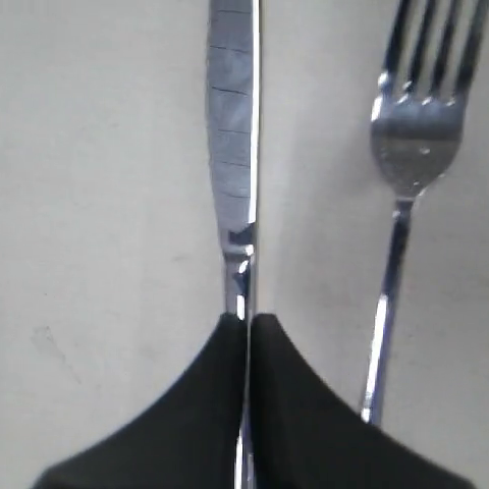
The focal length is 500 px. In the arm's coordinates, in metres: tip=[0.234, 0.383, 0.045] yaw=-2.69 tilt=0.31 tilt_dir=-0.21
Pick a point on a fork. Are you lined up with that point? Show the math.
Fork: pixel (418, 133)
Spot straight below the gripper: (272, 301)
Error right in the picture ≈ 0.042 m
Error up in the picture ≈ 0.056 m
Picture right, in the arm's axes = (cos(yaw), sin(yaw)) = (cos(-2.69), sin(-2.69)) = (-0.900, -0.436)
Picture up, in the arm's axes = (-sin(yaw), cos(yaw)) = (0.436, -0.900)
Move = error right × picture right + error up × picture up = 0.042 × (-0.900, -0.436) + 0.056 × (0.436, -0.900) = (-0.013, -0.069) m
Goal = tip + move = (0.234, 0.383) + (-0.013, -0.069) = (0.221, 0.314) m
Distance to move = √((-0.013)² + (-0.069)²) = 0.070 m
Lined up (within 0.02 m)? 0.070 ≥ 0.02, so no
